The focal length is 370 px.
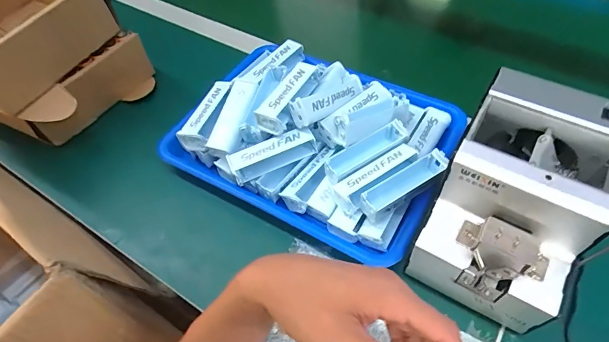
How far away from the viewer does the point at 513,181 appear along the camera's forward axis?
0.281m

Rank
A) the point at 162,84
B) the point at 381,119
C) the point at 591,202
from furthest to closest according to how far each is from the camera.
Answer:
the point at 162,84 > the point at 381,119 > the point at 591,202

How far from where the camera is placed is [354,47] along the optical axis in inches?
60.76

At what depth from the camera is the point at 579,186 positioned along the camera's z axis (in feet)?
0.884

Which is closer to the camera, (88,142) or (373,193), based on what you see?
(373,193)

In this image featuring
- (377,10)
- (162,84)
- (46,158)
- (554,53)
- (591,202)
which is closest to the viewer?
(591,202)

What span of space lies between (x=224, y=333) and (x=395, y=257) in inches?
7.47

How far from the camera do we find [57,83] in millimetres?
491

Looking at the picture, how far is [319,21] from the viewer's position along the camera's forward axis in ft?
4.686

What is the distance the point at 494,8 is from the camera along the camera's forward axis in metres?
0.876

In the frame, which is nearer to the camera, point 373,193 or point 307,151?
point 373,193

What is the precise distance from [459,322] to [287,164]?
0.819ft

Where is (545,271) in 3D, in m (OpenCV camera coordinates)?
(0.202, 0.084, 0.299)

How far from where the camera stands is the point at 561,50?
807 mm

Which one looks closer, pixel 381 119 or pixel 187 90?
pixel 381 119

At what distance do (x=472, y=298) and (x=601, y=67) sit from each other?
0.709 metres

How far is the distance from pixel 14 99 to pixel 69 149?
0.110 meters

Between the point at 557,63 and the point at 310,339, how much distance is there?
0.901 m

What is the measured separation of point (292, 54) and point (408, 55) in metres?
1.171

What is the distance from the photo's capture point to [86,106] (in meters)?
0.553

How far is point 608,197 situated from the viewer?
0.866ft

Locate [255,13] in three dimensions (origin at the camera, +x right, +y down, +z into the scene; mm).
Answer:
(-168, -548, 1334)

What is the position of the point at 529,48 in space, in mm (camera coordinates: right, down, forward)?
(536, -292, 868)
